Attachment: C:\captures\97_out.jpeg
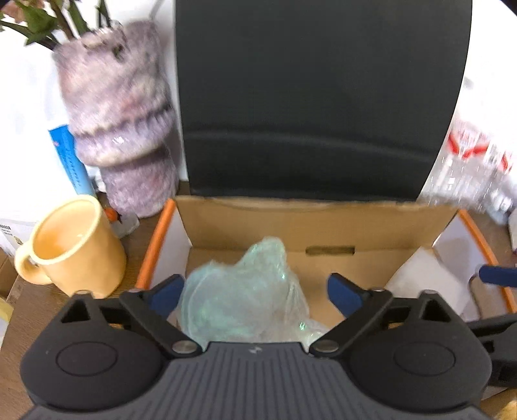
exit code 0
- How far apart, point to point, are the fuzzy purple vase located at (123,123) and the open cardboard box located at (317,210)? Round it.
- Estimated: 21 cm.
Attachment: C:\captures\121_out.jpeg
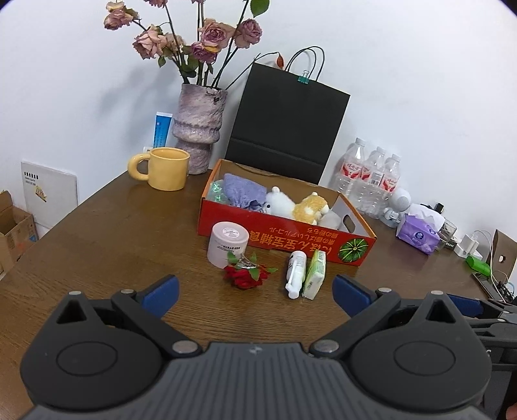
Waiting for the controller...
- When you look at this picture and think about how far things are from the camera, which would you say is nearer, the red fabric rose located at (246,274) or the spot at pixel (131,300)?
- The spot at pixel (131,300).
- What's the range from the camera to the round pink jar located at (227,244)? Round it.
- It's 34 cm away.
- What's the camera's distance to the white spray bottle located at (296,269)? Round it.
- Its depth is about 35 cm.
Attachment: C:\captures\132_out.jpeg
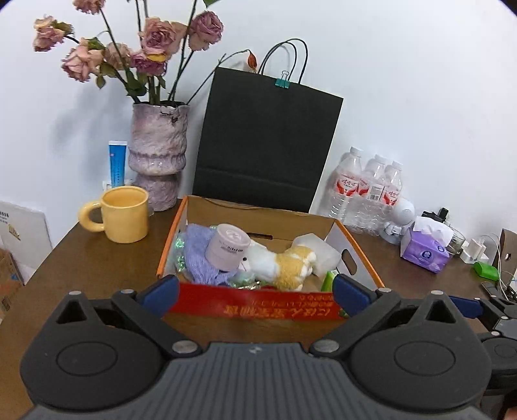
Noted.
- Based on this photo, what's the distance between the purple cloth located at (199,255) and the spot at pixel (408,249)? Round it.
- That's roughly 54 cm.
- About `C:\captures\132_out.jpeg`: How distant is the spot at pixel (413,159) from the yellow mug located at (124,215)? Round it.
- Approximately 76 cm.
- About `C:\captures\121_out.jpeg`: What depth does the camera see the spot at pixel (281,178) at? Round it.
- About 60 cm.
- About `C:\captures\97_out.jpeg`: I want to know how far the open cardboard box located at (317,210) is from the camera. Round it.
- 22 cm from the camera.
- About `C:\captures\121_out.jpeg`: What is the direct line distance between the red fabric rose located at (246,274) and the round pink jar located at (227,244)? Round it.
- approx 5 cm
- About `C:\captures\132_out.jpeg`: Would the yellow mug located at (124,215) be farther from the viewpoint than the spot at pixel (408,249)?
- No.
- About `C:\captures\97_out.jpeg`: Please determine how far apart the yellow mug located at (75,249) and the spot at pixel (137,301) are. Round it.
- My estimate is 14 cm.
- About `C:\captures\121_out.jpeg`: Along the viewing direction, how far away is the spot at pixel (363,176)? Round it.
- Close to 70 cm.
